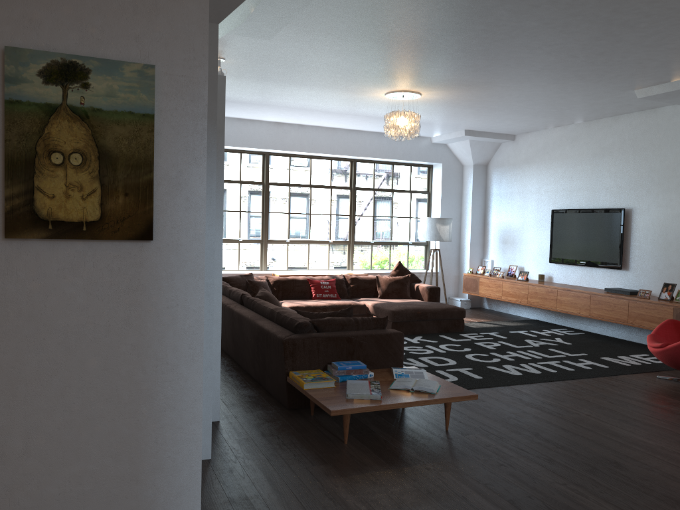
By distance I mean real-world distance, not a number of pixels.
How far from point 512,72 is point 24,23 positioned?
16.4ft

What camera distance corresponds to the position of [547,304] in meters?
8.49

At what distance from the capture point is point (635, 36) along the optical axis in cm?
473

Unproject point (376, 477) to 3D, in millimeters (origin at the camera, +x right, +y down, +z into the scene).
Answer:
(207, 1250, 3304)

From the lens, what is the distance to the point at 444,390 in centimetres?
415

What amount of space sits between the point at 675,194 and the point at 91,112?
7169 mm

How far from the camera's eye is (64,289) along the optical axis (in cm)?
197

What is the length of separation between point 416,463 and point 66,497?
209 centimetres

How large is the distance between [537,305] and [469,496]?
19.7ft

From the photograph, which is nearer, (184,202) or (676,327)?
(184,202)

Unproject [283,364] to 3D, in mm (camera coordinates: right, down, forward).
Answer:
(-426, 825, 4420)

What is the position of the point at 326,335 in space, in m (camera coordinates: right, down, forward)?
(-0.11, 0.63, 4.57)

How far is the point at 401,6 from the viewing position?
423 cm

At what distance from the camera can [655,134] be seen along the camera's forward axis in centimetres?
741

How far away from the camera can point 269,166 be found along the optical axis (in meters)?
9.60

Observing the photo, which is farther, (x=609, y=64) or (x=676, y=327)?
(x=676, y=327)

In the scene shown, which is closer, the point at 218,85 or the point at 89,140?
the point at 89,140

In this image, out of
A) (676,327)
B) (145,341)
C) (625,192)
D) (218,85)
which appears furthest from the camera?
(625,192)

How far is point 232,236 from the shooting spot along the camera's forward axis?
939 cm

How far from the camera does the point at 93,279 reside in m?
2.00

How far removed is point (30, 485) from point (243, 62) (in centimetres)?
469

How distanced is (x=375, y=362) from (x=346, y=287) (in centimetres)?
416

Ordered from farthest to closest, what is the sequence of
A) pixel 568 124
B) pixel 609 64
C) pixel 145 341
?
pixel 568 124
pixel 609 64
pixel 145 341
